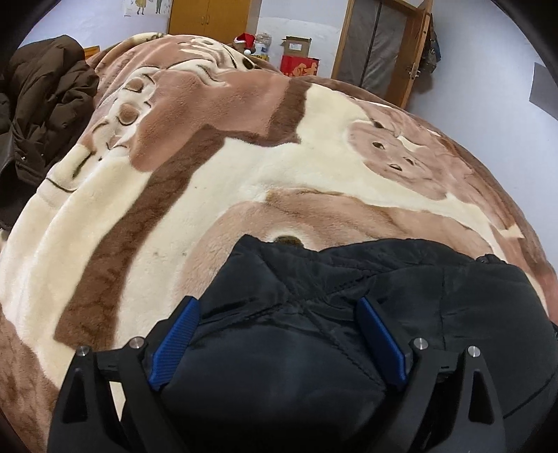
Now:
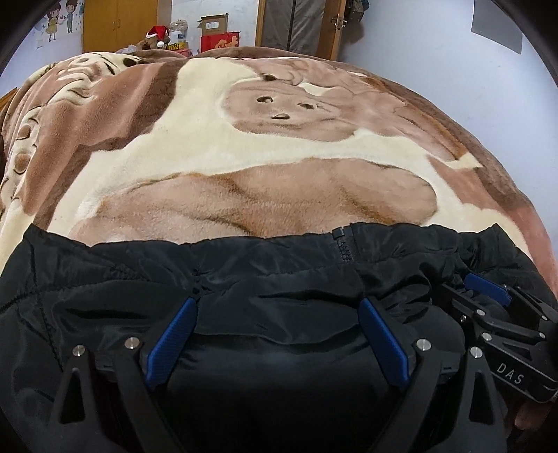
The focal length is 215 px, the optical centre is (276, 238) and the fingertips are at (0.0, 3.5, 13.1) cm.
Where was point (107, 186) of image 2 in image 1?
[273, 178]
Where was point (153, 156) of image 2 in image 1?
[309, 167]
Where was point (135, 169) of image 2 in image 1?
[296, 173]
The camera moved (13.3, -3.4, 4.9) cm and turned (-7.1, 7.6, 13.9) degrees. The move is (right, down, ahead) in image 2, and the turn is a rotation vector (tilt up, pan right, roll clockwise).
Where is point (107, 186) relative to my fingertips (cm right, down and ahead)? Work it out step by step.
Match in image 1: (273, 178)
Lens distortion: too large to triangulate
Depth ≈ 18.3 cm
Right of the camera ≈ -19.2 cm
Down from the camera ≈ -6.0 cm
Offset = (right, down, depth) − fingertips = (-19.2, -6.0, 18.3) − (0.0, 3.5, 13.1) = (-19.2, -9.5, 5.2) cm
Between the fingers? no
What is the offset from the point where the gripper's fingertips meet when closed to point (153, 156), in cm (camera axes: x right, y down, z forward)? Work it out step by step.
Match in image 1: (309, 167)
Lens distortion: too large to triangulate
Depth ≈ 21.8 cm
Right of the camera ≈ -14.9 cm
Down from the camera ≈ -10.1 cm
Offset = (right, down, depth) − fingertips = (-14.9, -10.1, 21.8) − (0.0, 3.5, 13.1) = (-14.9, -13.6, 8.7) cm
Between the fingers? no
